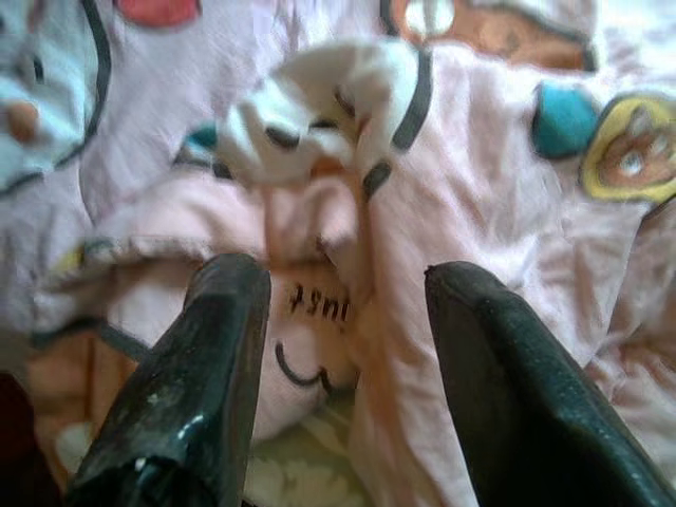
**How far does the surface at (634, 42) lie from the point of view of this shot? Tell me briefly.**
Approximately 31 cm.

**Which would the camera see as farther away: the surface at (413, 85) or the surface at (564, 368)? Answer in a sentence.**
The surface at (413, 85) is farther.

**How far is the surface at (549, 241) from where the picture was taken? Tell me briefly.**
Depth: 22 cm.

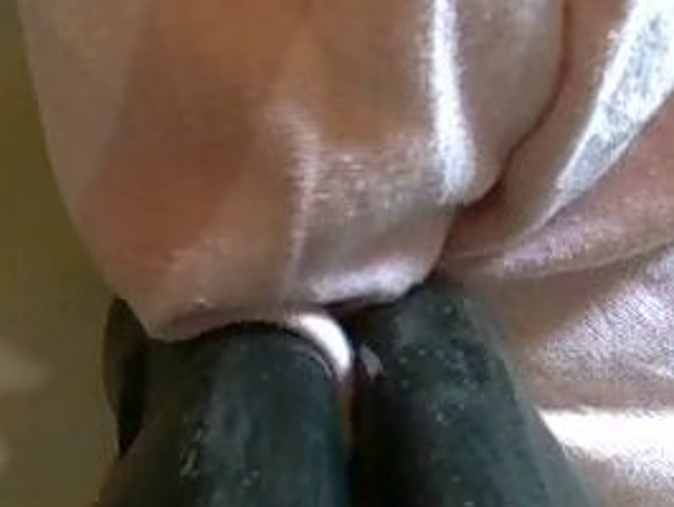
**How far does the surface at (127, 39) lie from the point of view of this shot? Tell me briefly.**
Approximately 7 cm.

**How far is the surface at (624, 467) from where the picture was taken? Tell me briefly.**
Depth: 11 cm.

